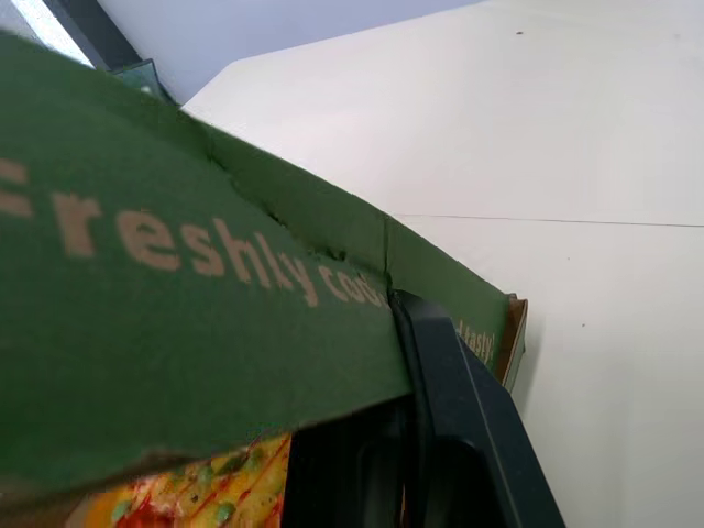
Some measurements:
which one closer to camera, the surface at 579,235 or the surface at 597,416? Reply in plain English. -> The nearer one is the surface at 597,416.
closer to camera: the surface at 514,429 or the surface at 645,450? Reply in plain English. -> The surface at 514,429 sits closer.
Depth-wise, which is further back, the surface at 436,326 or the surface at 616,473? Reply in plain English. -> The surface at 616,473 is further away.
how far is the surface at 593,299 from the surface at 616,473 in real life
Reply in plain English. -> Straight line: 3.3 in.
